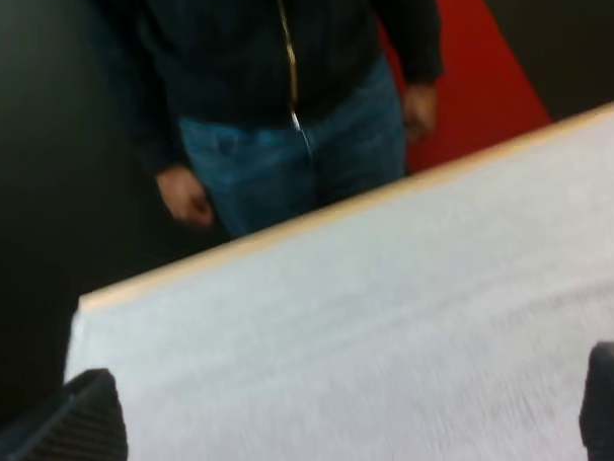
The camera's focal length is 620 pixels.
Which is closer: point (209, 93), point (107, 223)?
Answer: point (209, 93)
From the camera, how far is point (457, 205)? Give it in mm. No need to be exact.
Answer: 785
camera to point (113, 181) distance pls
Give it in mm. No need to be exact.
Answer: 1535
